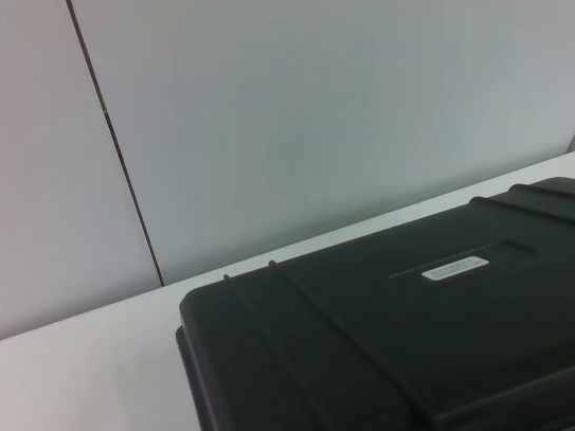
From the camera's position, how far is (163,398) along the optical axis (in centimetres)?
40.4

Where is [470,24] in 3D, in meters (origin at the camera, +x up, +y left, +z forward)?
(0.127, -0.122, 0.441)

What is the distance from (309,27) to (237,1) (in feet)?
0.17

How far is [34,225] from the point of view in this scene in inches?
16.04

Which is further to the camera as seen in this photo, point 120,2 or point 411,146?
point 411,146

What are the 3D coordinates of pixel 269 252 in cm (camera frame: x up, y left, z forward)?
(-3.0, 1.4, 51.5)

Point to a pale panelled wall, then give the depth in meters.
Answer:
[319,110], 0.438 meters

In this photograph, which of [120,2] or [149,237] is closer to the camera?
[120,2]

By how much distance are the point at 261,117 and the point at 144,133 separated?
0.249 ft

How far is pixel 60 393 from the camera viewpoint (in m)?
0.41

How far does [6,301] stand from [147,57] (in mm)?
204

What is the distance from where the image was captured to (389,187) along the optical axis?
0.53 meters

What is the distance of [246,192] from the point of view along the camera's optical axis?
464 millimetres

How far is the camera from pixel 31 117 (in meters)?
0.35

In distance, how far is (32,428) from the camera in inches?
15.45

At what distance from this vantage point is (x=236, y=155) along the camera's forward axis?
0.43 meters

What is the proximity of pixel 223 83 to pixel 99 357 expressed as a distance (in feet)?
0.66

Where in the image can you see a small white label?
(460, 267)
